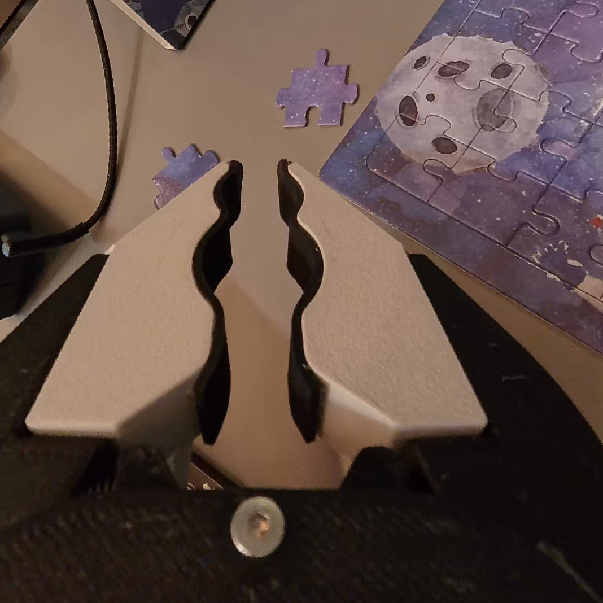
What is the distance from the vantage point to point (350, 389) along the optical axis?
0.073 metres

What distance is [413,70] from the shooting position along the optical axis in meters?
0.182

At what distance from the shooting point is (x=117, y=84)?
23.4 cm

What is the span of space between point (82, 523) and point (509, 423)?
0.187 ft

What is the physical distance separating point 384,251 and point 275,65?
151 mm

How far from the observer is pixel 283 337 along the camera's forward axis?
0.187m

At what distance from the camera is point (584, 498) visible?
0.213ft

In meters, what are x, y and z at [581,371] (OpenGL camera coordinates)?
(0.086, -0.019, -0.155)

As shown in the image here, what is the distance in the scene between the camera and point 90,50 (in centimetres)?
24.5

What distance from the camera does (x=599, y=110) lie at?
160 millimetres

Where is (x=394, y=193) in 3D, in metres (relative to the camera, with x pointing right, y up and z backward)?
(0.036, 0.044, -0.179)

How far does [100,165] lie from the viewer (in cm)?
22.9

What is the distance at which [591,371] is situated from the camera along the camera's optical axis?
15.4 centimetres

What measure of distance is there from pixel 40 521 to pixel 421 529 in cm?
4.3

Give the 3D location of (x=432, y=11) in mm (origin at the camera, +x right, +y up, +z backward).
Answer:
(57, 127, -182)

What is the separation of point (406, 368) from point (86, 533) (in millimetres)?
49

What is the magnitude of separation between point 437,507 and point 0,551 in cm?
4.8
